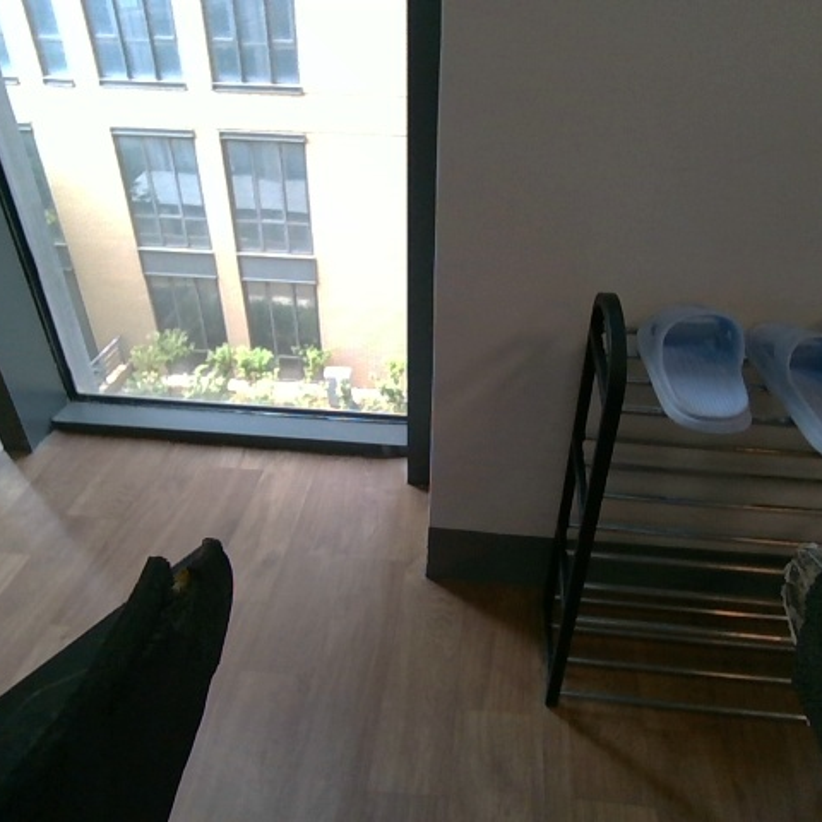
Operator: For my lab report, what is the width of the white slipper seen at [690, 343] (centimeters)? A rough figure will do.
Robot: Roughly 9 centimeters
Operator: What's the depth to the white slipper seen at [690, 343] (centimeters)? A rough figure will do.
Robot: Roughly 70 centimeters
